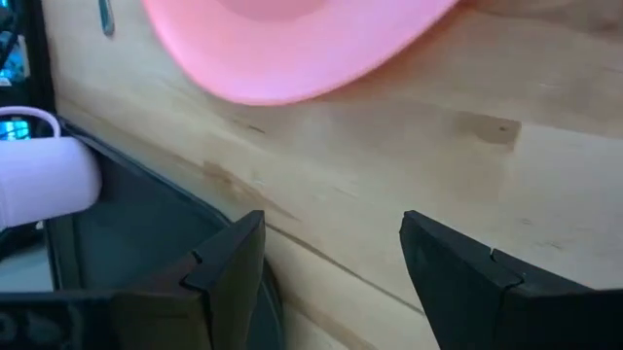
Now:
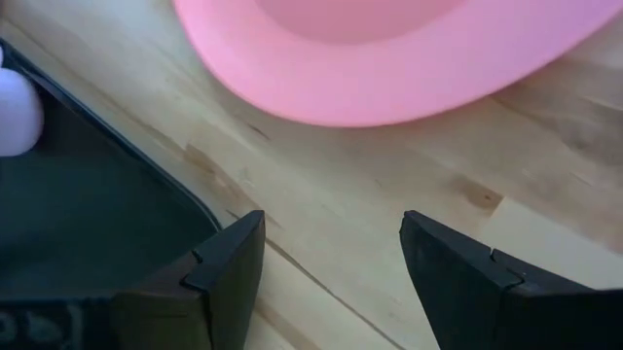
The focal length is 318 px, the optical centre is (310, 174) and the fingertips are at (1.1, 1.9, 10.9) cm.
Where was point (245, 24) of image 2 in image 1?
[217, 28]
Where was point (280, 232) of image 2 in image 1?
[300, 225]
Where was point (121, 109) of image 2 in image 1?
[150, 146]
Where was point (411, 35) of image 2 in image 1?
out of view
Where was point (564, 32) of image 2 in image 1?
out of view
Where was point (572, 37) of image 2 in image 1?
out of view
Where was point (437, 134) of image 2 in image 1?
[426, 74]
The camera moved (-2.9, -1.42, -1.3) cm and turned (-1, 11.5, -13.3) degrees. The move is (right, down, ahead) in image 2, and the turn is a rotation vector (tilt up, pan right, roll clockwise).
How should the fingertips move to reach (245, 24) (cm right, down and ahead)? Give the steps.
Same point in image 1: (217, 28)
Lens distortion: small
With the camera's turn undone = (217, 28) rotated by (1, -11.5, 13.3) degrees = (183, -16)
Shift in x = 183 − 245 = -62 px
Pixels from centre = 183 − 310 = -127 px
Depth = (focal length × move right − pixels from centre × move ahead) / shift = (318 × (-2.9) − (-127) × (-1.3)) / (-62) = (-922.2 − 165.1) / (-62) = -1087.3 / (-62) = 17.5 cm
Right of the camera = (x − centre x) × depth / focal length = (245 − 310) × 17.5 / 318 = -3.6 cm
Down from the camera = (y − centre y) × depth / focal length = (24 − 174) × 17.5 / 318 = -8.3 cm
Offset = (right, down, depth) − fingertips = (-3.6, -8.3, 17.5) − (1.1, 1.9, 10.9) = (-4.7, -10.2, 6.6) cm
Between the fingers? no
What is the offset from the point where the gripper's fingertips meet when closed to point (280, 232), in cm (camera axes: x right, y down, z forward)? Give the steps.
Same point in image 1: (300, 225)
Lens distortion: small
With the camera's turn undone = (300, 225) rotated by (1, -11.5, 13.3) degrees = (224, 210)
Shift in x = 224 − 280 = -56 px
Pixels from centre = 224 − 310 = -86 px
Depth = (focal length × move right − pixels from centre × move ahead) / shift = (318 × (-2.9) − (-86) × (-1.3)) / (-56) = (-922.2 − 111.8) / (-56) = -1034 / (-56) = 18.5 cm
Right of the camera = (x − centre x) × depth / focal length = (280 − 310) × 18.5 / 318 = -1.7 cm
Down from the camera = (y − centre y) × depth / focal length = (232 − 174) × 18.5 / 318 = 3.4 cm
Offset = (right, down, depth) − fingertips = (-1.7, 3.4, 18.5) − (1.1, 1.9, 10.9) = (-2.8, 1.5, 7.6) cm
Between the fingers? no
